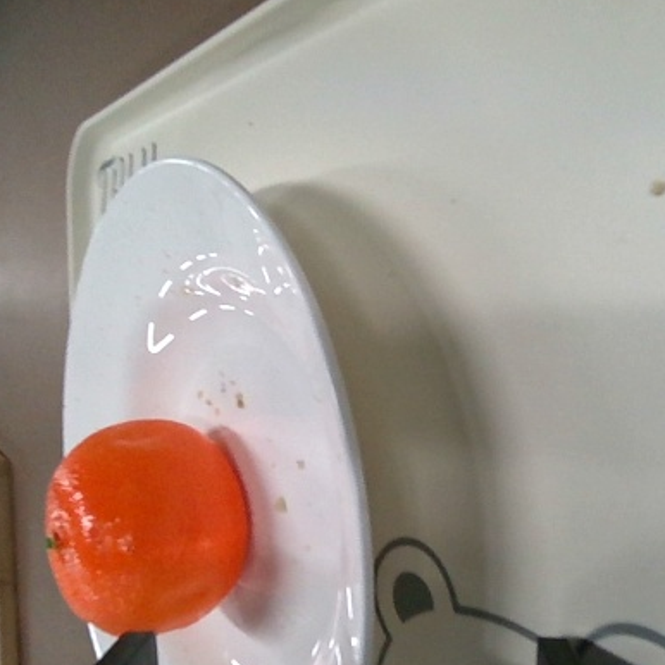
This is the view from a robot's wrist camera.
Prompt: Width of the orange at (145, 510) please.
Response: 64 mm.

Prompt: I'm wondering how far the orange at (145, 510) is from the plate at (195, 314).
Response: 71 mm.

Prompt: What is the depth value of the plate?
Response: 234 mm.

